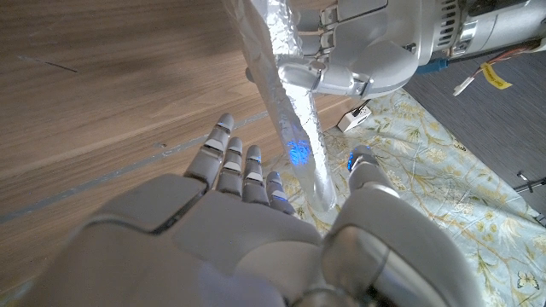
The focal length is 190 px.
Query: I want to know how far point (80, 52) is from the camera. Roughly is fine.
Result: approx. 192 millimetres
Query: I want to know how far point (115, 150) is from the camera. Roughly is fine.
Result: approx. 303 millimetres
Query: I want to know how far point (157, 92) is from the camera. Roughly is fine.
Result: approx. 269 millimetres
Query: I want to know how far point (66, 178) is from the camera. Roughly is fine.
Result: approx. 292 millimetres
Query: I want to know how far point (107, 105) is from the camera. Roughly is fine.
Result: approx. 245 millimetres
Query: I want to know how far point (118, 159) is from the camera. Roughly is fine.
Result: approx. 319 millimetres
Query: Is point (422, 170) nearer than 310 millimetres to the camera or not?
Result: no
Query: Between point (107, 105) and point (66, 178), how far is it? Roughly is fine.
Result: approx. 148 millimetres
